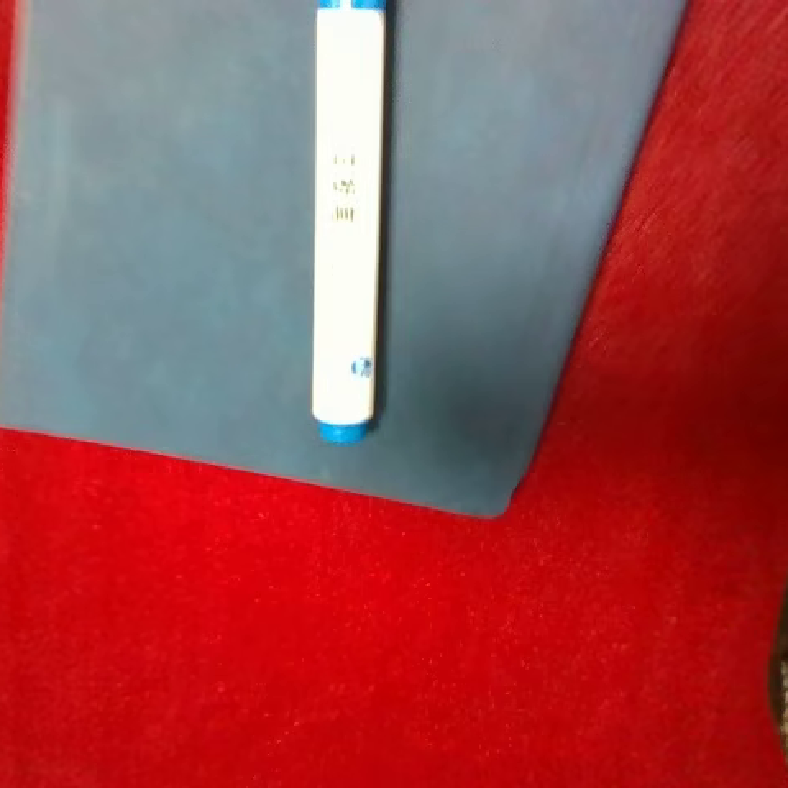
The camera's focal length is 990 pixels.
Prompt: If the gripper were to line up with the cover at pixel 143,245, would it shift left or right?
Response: left

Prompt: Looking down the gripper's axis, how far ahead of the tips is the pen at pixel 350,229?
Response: 141 mm

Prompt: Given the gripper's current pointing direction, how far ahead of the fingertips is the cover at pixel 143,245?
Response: 153 mm

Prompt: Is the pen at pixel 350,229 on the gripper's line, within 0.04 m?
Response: yes

